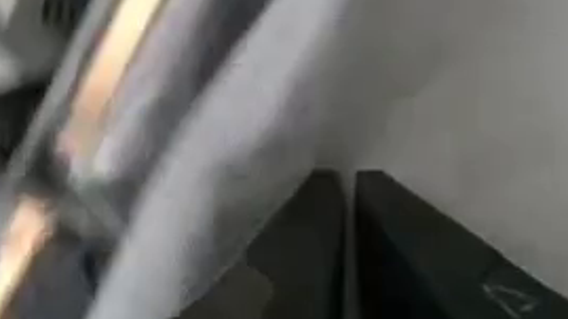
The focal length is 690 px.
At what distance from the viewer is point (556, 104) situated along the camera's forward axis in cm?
12.0

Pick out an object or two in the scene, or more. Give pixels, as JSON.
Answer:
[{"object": "cloth", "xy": [220, 250]}]

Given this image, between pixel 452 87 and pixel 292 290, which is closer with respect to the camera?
pixel 292 290

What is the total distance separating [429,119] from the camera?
117 millimetres

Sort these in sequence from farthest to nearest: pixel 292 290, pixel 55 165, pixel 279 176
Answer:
pixel 55 165, pixel 279 176, pixel 292 290

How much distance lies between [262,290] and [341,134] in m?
0.05

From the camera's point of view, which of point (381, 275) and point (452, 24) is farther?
point (452, 24)

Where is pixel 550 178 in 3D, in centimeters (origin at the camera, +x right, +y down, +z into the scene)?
(4.6, 0.3, 11.9)

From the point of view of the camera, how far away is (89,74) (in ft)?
0.76

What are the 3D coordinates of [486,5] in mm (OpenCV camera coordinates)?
(36, -27, 118)

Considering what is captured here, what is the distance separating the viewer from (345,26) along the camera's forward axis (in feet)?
0.37

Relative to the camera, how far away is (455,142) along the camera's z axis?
0.12m

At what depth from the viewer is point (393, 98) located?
11.6 centimetres

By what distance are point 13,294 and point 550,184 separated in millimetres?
215

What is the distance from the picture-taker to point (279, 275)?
7.1cm

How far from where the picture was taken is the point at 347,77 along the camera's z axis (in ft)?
0.37

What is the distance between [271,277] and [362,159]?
0.157ft
